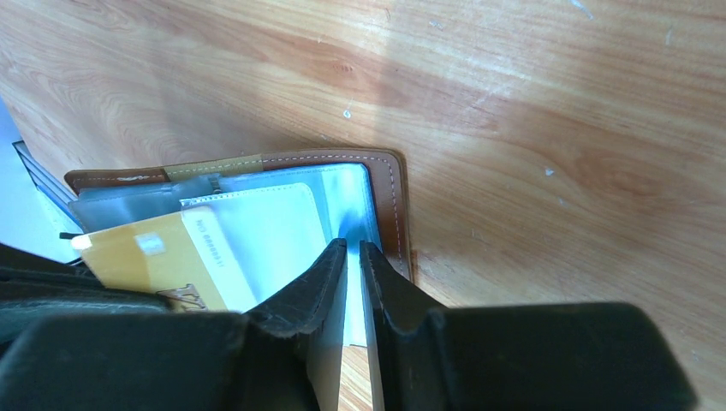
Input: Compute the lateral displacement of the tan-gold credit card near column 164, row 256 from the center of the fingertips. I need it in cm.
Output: 7.1 cm to the left
